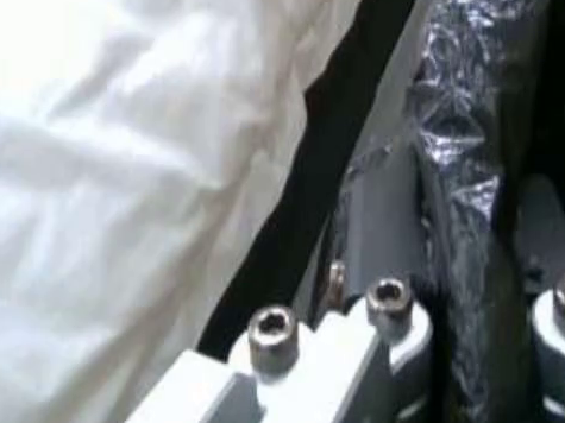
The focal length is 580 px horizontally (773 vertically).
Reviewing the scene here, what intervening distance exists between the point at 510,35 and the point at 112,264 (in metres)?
0.289

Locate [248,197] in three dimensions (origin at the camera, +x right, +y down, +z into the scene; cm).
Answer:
(-2.5, -0.9, 46.7)

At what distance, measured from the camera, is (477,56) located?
0.108m

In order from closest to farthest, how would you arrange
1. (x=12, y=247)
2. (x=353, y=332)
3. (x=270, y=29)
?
(x=353, y=332), (x=12, y=247), (x=270, y=29)

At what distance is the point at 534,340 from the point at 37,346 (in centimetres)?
28.2

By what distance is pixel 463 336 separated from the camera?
0.091m

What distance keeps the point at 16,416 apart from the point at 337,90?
1.578ft

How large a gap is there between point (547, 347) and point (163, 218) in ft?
1.060

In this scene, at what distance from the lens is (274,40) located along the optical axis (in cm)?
50.7

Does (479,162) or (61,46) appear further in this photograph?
(61,46)

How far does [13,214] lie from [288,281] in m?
0.299

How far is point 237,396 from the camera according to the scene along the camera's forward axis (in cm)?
8.8

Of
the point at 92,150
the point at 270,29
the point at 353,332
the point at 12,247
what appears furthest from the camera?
the point at 270,29

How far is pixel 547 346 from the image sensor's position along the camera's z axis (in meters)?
0.086

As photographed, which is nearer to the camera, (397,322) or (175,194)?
(397,322)

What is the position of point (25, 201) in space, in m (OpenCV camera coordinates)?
(-0.130, -0.005, 0.329)

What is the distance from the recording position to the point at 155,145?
39.3cm

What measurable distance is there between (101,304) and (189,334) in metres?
0.079

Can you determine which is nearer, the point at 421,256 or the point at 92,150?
the point at 421,256

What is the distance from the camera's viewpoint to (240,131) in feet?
1.500

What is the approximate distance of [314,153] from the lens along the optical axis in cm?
64.8

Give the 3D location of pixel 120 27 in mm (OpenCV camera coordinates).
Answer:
(-103, -90, 396)

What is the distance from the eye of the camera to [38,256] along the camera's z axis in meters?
0.328
